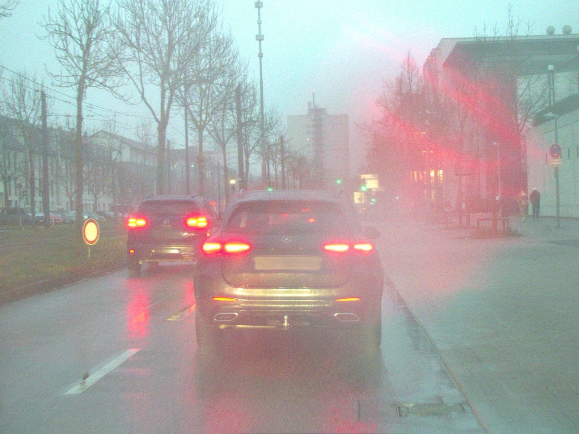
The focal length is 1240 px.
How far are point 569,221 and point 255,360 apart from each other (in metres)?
39.0

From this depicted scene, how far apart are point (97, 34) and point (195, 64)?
1253cm

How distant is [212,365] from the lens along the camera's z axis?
11338mm

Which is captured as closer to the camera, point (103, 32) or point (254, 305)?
point (254, 305)

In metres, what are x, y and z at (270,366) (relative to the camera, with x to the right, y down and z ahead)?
(-0.17, 1.35, 11.30)

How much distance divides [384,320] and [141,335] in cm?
222

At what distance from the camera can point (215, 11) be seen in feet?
149

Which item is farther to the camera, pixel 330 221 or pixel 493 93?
pixel 493 93

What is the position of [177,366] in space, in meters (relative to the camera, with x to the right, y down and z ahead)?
(-1.01, 1.35, 11.28)

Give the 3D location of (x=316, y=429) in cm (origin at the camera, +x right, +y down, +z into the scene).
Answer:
(24, 191, 1127)

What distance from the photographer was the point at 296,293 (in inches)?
447

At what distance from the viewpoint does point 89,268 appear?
2612 cm

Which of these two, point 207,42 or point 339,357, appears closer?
point 339,357

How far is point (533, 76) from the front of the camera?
42873 mm

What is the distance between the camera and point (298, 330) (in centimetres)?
1139

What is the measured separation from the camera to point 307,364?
1133 centimetres

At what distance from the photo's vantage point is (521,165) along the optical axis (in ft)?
161

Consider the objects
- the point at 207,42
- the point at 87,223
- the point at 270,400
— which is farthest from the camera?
the point at 207,42

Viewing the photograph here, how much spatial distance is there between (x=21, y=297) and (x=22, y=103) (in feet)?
170

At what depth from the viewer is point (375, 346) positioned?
11298 millimetres

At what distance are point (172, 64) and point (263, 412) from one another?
35619mm

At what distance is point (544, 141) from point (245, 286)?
39.1m

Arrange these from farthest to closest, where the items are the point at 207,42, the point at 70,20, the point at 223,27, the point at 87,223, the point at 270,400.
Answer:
the point at 223,27, the point at 207,42, the point at 70,20, the point at 87,223, the point at 270,400
